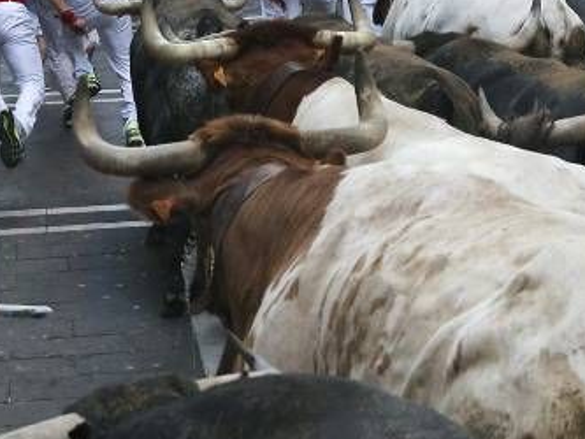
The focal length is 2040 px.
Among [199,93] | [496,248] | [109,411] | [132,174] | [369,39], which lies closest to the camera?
[109,411]

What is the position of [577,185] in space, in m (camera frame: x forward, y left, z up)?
(6.19, -0.87, 0.10)

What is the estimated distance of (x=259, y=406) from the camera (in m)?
3.92

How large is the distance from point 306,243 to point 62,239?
19.7 ft

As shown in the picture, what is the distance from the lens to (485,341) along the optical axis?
4756 mm

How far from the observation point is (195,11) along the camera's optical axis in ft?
37.4

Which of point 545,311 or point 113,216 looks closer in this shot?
point 545,311

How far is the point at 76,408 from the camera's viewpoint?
14.0ft

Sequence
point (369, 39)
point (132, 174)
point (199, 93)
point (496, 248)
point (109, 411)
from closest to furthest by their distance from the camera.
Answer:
point (109, 411) → point (496, 248) → point (132, 174) → point (369, 39) → point (199, 93)

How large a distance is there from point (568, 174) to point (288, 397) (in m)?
2.53

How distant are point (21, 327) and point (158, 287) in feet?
2.91

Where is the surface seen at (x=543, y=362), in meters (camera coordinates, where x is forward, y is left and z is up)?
(4.62, -0.57, -0.33)

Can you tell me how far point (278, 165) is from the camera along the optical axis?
617 cm

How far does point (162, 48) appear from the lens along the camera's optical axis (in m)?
8.33

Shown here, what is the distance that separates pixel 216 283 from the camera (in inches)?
240

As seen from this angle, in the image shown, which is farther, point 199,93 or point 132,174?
point 199,93

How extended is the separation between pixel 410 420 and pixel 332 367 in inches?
58.4

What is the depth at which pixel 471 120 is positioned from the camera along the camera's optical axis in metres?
8.19

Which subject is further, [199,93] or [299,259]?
[199,93]

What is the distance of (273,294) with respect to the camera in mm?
5613

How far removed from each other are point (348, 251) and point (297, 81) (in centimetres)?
257

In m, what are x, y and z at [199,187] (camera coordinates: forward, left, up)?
(6.22, 0.28, 0.10)

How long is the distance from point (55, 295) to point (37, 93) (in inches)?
103
